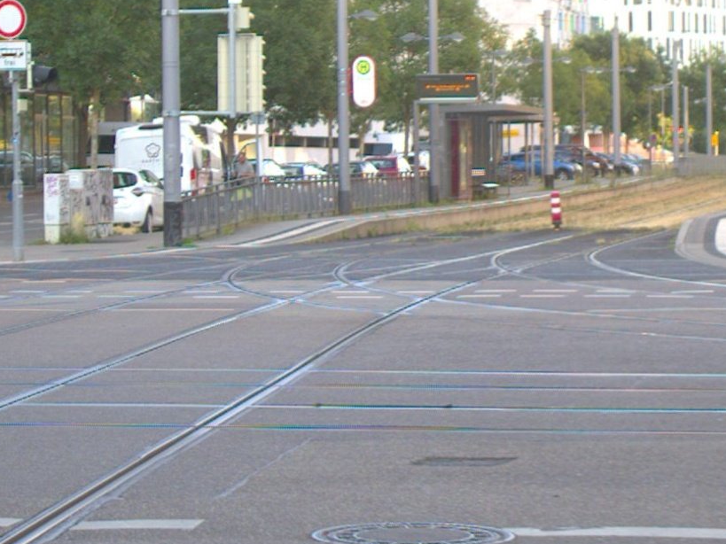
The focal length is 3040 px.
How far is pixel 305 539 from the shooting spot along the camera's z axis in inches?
495

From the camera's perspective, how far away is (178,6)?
63.6 meters

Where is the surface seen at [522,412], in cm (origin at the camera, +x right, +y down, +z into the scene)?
(102, 89, 1958)

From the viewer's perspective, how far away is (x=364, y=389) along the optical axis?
70.7 feet

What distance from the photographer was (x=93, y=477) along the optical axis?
49.8ft

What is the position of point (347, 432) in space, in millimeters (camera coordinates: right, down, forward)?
(-88, 932, 17779)

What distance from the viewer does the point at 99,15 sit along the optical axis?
208 ft

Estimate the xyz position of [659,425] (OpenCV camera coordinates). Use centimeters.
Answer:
(178, 91, 1835)

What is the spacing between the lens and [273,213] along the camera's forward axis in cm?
6073

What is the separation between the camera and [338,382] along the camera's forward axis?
22300 millimetres

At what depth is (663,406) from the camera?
20.0 m

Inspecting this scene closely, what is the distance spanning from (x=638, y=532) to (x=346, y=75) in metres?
63.9

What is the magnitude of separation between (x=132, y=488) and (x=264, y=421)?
3996mm

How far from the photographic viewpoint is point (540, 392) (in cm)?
2111

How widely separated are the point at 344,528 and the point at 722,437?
5208mm
